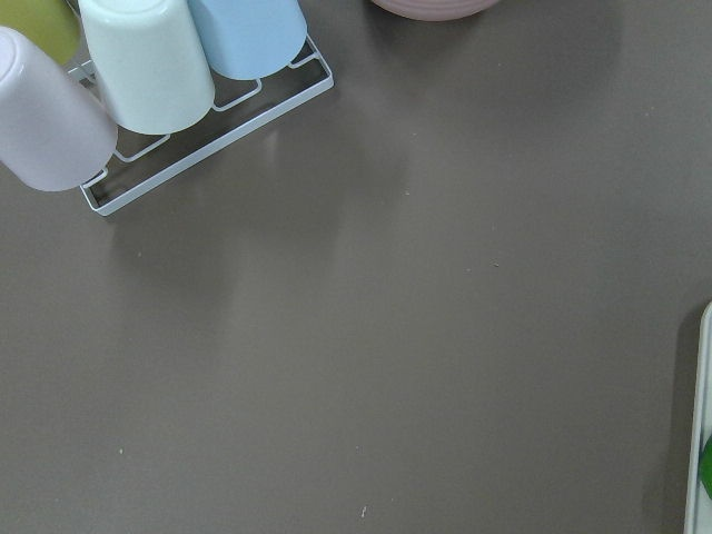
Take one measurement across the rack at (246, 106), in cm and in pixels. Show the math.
Physical size ~ 23.2 cm
Edge pixels: (81, 189), (320, 53)
Size in pixels = sqrt((320 - 81)**2 + (189 - 53)**2) = 275 px
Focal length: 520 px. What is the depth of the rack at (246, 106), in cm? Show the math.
Distance = focal length * physical size / size in pixels = 520 * 23.2 / 275 = 43.9 cm
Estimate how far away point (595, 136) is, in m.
0.419
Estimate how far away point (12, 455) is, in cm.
39.6
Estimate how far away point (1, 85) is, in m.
0.285
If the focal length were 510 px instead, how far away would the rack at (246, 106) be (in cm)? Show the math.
Distance = focal length * physical size / size in pixels = 510 * 23.2 / 275 = 43.0 cm
